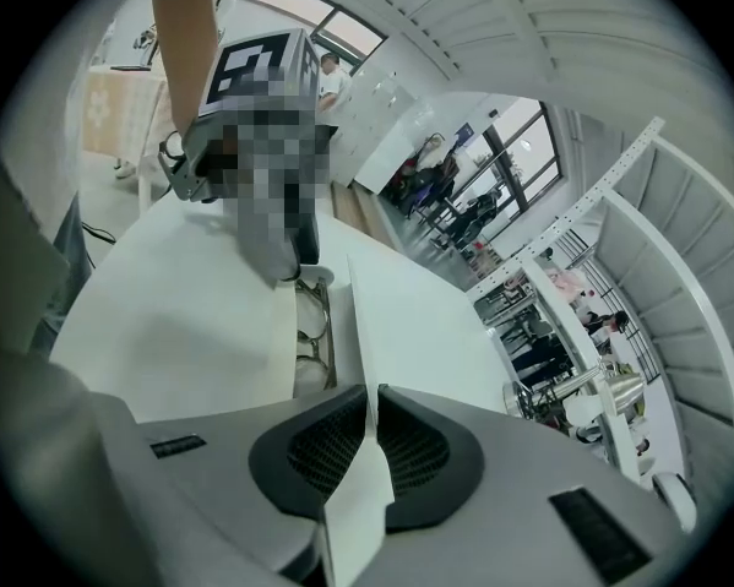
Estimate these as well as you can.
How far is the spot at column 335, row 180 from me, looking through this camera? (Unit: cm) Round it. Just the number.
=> 274
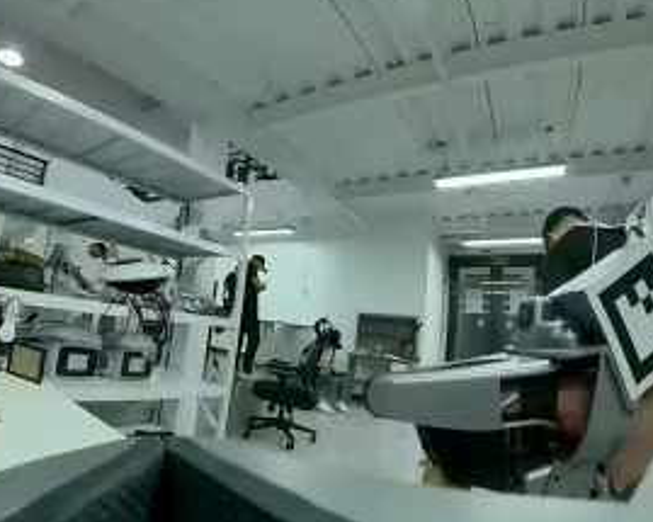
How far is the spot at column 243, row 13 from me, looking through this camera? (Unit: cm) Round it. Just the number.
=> 206
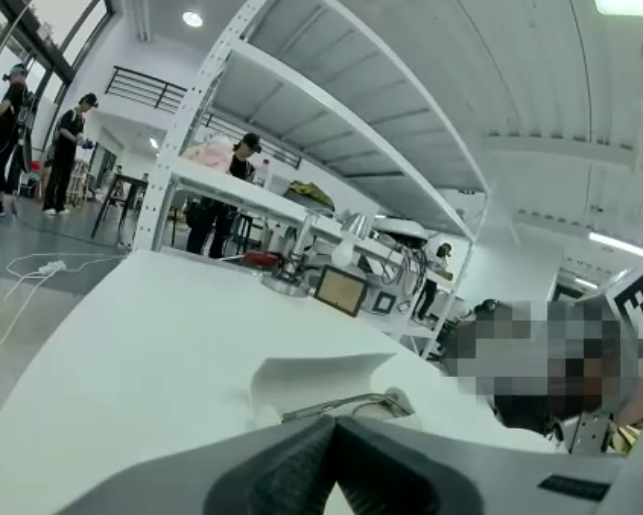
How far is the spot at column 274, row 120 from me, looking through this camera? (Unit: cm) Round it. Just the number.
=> 108
